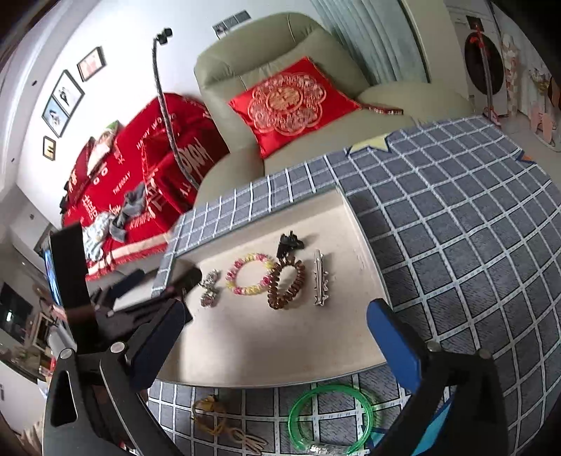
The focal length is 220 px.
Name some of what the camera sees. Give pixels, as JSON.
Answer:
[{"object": "checked table", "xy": [473, 246]}, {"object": "cream tray", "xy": [365, 253]}, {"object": "green bangle", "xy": [331, 419]}]

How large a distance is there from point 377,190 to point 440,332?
0.198 m

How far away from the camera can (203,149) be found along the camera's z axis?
1.097 meters

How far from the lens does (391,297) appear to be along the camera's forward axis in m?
0.180

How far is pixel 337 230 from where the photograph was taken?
258 mm

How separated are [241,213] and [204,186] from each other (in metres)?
0.365

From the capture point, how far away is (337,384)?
0.509 feet

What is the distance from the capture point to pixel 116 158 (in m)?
1.286

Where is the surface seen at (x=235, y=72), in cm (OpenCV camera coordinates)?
(-19.2, -80.9, 80.4)

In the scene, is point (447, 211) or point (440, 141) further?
point (440, 141)

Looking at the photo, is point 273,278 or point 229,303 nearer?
point 273,278

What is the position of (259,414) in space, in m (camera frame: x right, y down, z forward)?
(-0.015, 0.176, 0.164)

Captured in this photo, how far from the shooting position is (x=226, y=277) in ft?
0.945

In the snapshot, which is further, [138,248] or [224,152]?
[224,152]

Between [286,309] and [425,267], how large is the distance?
154 mm

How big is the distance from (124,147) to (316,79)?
4.690ft

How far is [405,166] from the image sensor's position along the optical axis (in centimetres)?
26.4

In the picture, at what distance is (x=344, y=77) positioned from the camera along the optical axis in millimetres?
737
